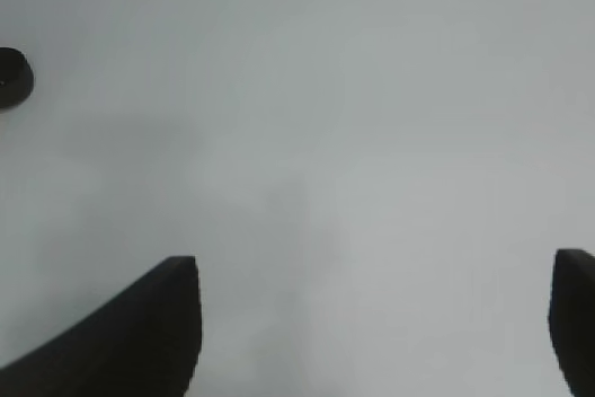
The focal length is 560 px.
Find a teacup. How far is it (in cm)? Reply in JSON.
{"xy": [11, 76], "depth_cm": 41.1}
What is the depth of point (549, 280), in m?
0.365
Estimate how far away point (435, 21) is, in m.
0.498
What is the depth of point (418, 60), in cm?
47.1
